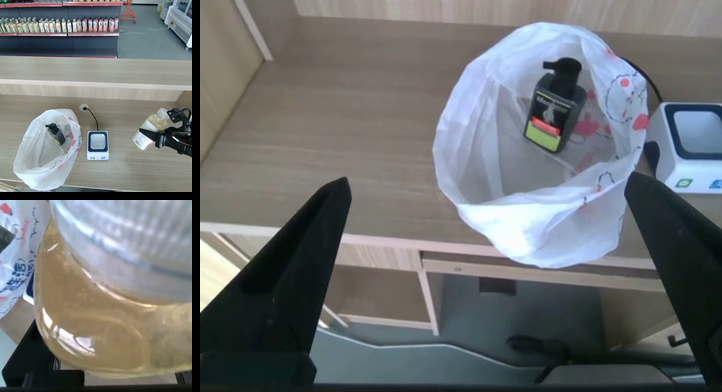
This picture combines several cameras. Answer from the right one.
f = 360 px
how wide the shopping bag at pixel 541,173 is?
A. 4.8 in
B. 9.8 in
B
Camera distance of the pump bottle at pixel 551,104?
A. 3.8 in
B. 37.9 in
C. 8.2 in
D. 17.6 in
D
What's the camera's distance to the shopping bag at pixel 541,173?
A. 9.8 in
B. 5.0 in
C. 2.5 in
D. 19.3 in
D
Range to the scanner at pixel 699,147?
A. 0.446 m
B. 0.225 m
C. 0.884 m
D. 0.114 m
A
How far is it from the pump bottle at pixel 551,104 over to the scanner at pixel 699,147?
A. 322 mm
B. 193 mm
B
